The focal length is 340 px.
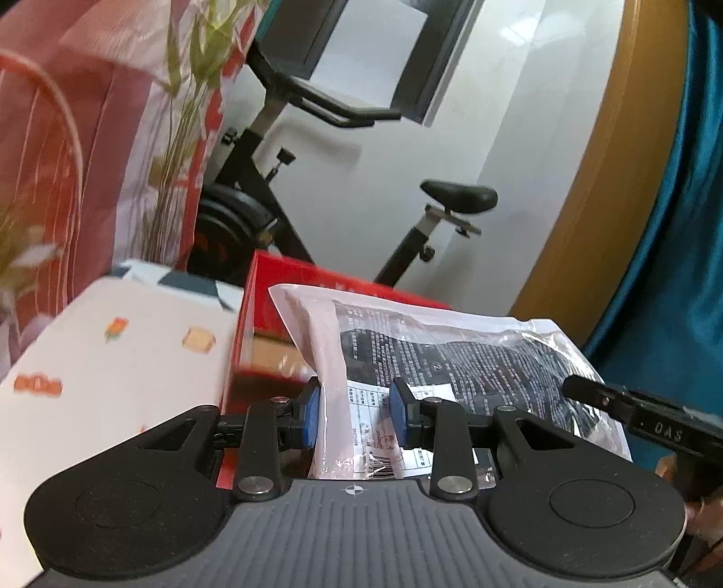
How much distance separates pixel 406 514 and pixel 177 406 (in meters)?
0.331

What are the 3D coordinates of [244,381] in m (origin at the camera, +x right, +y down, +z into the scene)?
(-0.080, 0.054, 0.228)

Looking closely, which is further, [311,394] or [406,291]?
[406,291]

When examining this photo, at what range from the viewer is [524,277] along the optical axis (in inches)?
34.48

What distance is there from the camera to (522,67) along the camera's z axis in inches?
40.42

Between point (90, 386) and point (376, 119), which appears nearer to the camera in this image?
point (90, 386)

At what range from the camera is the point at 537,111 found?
921 millimetres

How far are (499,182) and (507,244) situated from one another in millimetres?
282

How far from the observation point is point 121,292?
1.393 ft

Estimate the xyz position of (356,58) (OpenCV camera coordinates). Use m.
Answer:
(0.002, -1.002, 1.105)

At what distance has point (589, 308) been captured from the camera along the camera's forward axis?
838mm

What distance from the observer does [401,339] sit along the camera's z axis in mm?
189

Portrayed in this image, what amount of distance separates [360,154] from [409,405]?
3.961ft

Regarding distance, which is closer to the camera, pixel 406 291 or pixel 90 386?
pixel 90 386

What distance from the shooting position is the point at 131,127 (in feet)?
1.146

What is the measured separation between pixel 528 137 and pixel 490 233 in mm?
384

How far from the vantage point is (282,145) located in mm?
1114

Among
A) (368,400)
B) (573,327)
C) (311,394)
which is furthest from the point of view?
(573,327)

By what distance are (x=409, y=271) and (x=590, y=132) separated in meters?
0.917

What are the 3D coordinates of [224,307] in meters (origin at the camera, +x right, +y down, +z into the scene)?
(-0.209, 0.004, 0.510)

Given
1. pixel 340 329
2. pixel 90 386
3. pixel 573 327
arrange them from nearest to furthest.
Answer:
pixel 340 329 → pixel 90 386 → pixel 573 327

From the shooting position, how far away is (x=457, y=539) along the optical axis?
0.045m

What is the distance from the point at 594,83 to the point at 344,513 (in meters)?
1.162
